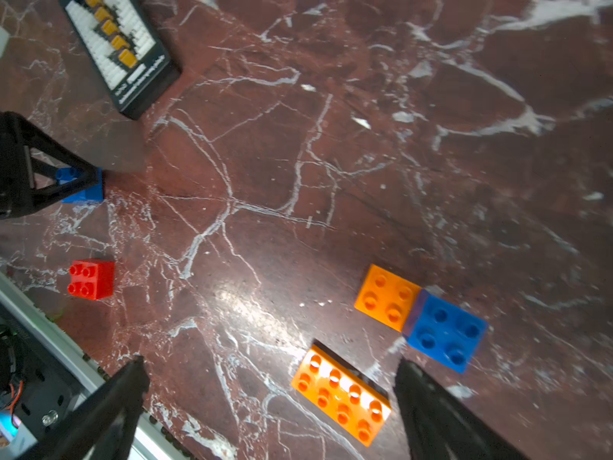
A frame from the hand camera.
Query: If this picture were rotated 180 degrees, would the orange square brick at pixel 386,296 end up to the right or left of the red brick at pixel 91,278?
Result: left
Query: Which of the long orange brick at pixel 342,397 or the orange square brick at pixel 386,296 has the larger y coordinate if y increases upward in the image?
Result: the orange square brick
Query: In a copy of this image mirrored left-to-right, is the orange square brick at pixel 386,296 to the left or right of the red brick at pixel 91,278?
Result: left
